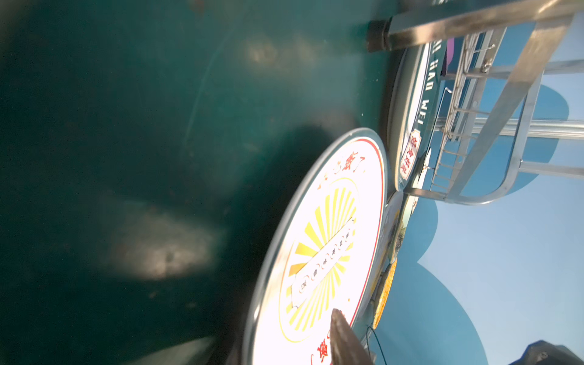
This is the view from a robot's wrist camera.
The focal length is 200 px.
1. Find the depth of the spot at (223, 347).
[A] 7.3 cm
[B] 4.8 cm
A
2. Determine whether the spot at (515, 202) or the spot at (201, 299) is closer to the camera.
[A] the spot at (201, 299)
[B] the spot at (515, 202)
A
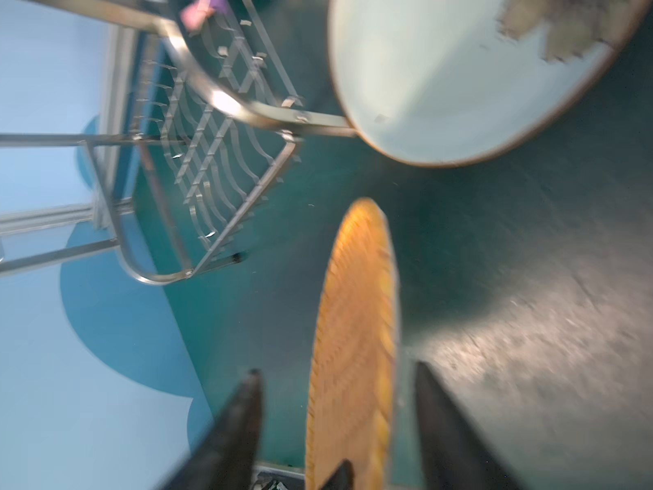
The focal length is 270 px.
3. Find the depth of the spot at (371, 107).
[A] 23.3 cm
[B] 2.3 cm
[C] 4.9 cm
[D] 10.7 cm
A
4. Determine whether the spot at (477, 52) or the spot at (643, 82) is closer to the camera.
[A] the spot at (477, 52)
[B] the spot at (643, 82)
B
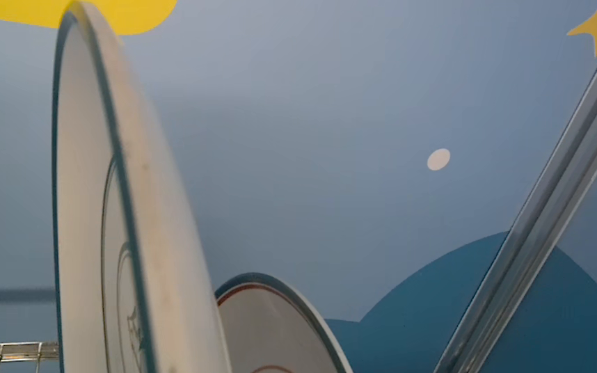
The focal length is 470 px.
5. Find the depth of the spot at (404, 154).
[A] 52.2 cm
[B] 96.9 cm
A
6. Determine whether the spot at (474, 70) or the spot at (297, 11) is closer to the camera.
[A] the spot at (297, 11)
[B] the spot at (474, 70)
A
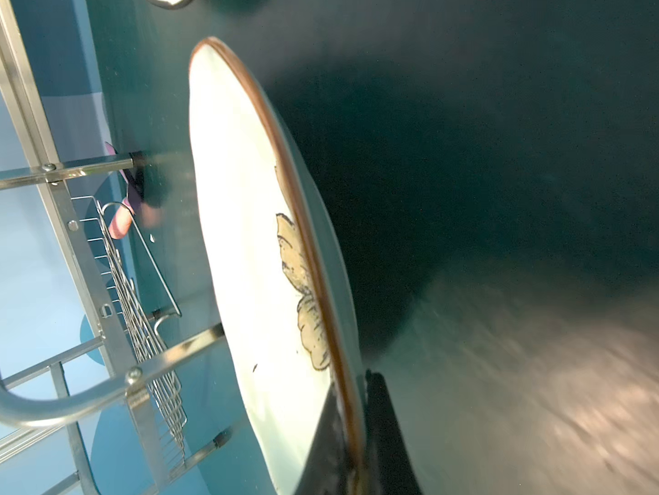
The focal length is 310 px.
7. Find the depth of the spot at (172, 49).
[A] 12.7 cm
[B] 59.0 cm
[C] 21.2 cm
[D] 35.3 cm
C
8. Determine whether the spot at (297, 25) or the spot at (648, 149) is closer to the camera.
[A] the spot at (648, 149)
[B] the spot at (297, 25)
A
